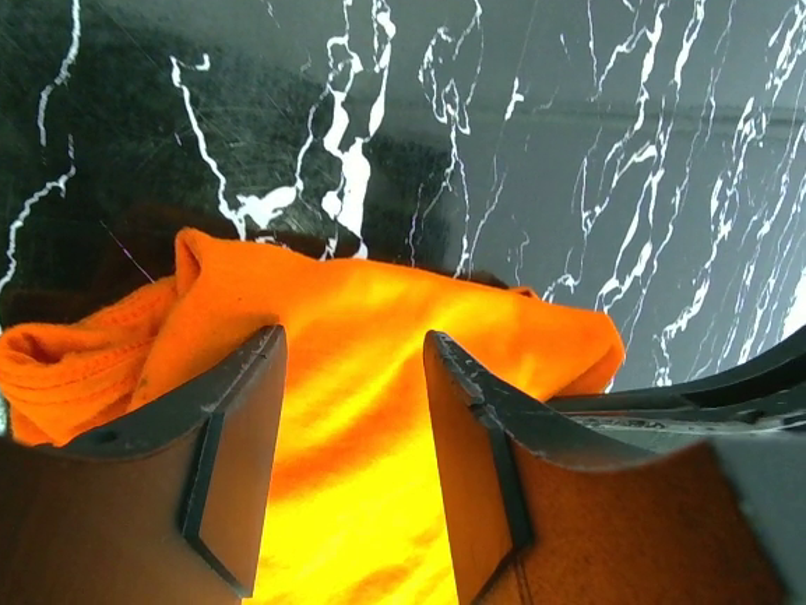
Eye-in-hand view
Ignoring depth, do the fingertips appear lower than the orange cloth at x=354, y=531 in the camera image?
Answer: No
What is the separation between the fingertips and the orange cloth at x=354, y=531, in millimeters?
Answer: About 78 millimeters
